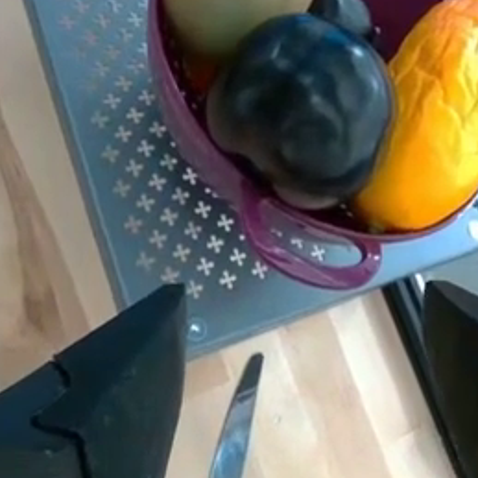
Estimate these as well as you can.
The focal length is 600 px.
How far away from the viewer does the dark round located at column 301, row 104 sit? Looks like 6.4 inches.
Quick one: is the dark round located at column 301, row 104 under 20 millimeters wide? No.
